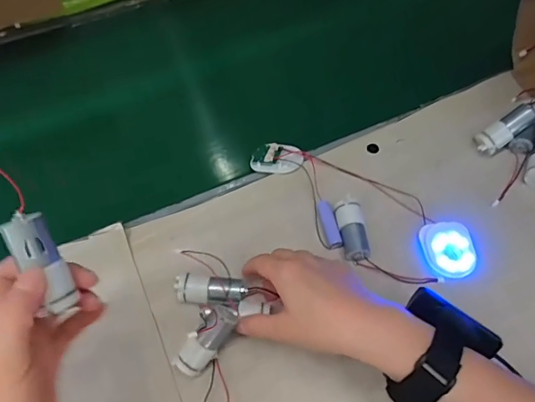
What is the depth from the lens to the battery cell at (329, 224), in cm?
45.2
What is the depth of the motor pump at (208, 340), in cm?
37.6
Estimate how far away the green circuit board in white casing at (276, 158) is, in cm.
50.3
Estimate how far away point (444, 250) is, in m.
0.43
